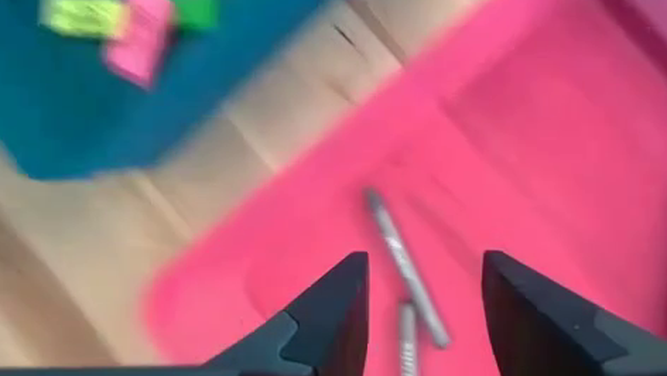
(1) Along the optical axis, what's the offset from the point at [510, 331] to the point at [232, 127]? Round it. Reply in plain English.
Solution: Depth-wise, the point at [232, 127] exceeds the point at [510, 331] by 7 inches.
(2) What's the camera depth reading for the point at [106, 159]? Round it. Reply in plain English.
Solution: From the viewpoint of this photo, the point at [106, 159] is 9 inches away.
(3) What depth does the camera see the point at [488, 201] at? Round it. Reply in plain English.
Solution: As far as I can tell, the point at [488, 201] is 9 inches from the camera.
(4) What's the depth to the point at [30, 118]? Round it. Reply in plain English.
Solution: The point at [30, 118] has a depth from the camera of 9 inches.
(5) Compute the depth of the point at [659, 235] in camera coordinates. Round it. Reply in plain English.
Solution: As far as I can tell, the point at [659, 235] is 8 inches from the camera.
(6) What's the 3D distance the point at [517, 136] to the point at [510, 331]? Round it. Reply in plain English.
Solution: The vector from the point at [517, 136] to the point at [510, 331] has a length of 6 inches.
